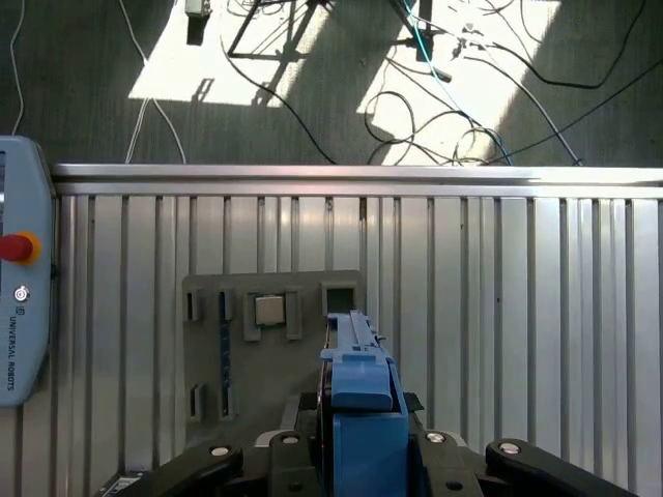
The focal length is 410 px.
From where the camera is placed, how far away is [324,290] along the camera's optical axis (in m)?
0.447

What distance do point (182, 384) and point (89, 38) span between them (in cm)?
135.6

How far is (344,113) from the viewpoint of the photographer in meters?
1.338

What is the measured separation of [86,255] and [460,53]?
51.50 inches

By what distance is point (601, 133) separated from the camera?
1368 millimetres

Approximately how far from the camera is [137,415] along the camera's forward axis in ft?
1.558

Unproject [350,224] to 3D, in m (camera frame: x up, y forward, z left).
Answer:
(0.034, 0.486, -0.026)

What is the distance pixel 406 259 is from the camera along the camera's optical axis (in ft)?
1.594

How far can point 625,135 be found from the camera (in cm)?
137.1

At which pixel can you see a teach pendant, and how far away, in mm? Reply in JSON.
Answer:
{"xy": [21, 300], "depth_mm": 440}

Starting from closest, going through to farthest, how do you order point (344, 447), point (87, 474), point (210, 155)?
point (344, 447)
point (87, 474)
point (210, 155)

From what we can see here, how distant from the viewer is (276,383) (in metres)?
0.470

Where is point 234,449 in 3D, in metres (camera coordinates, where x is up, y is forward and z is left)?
(-0.050, 0.103, 0.024)

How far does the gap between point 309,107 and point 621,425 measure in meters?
1.164

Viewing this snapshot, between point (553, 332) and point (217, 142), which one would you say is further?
point (217, 142)

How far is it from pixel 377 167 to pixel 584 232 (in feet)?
0.858

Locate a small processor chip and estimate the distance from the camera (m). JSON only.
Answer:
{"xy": [269, 310], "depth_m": 0.463}

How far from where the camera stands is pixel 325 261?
0.484 m

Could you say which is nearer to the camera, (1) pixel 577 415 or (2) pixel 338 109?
(1) pixel 577 415
